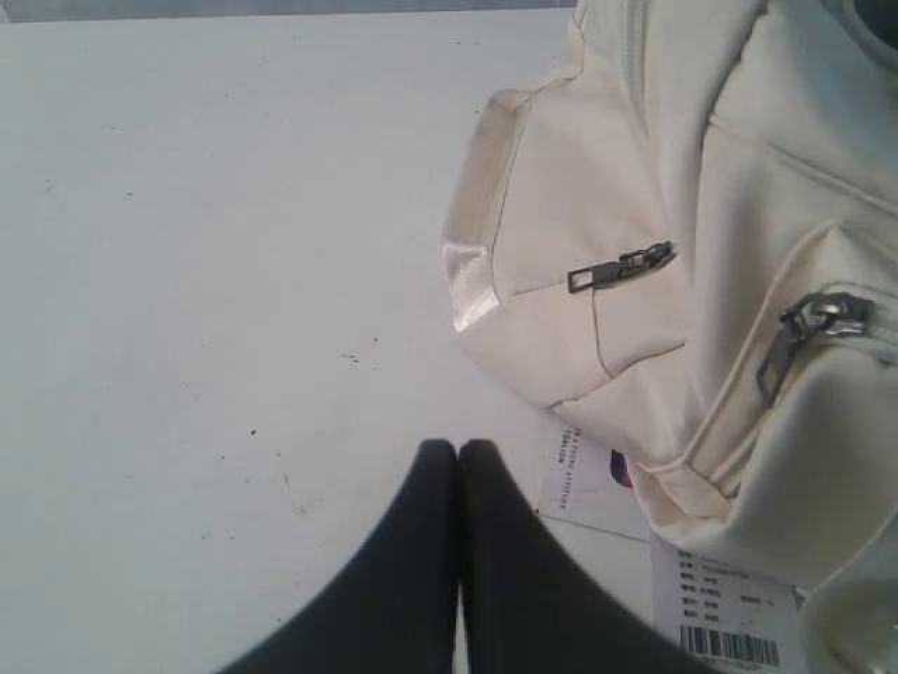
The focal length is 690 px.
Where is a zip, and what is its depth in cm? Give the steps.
Pixel: (821, 315)
Endpoints: (760, 364), (882, 306)
Span in pixels = √((882 - 760)² + (364 - 306)²) = 135 px
Actual span ≈ 2.9 cm
Distance from the camera = focal length · actual span / span in pixels = 690 · 2.9 / 135 = 14.8 cm
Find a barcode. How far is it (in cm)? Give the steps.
Pixel: (696, 639)
Endpoints: (680, 638), (777, 653)
Span in pixels = √((777 - 680)² + (653 - 638)²) = 98 px
Actual span ≈ 2.7 cm
Distance from the camera = focal length · actual span / span in pixels = 690 · 2.7 / 98 = 19.0 cm
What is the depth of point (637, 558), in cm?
22.4
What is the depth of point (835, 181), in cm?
14.9
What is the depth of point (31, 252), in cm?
35.6
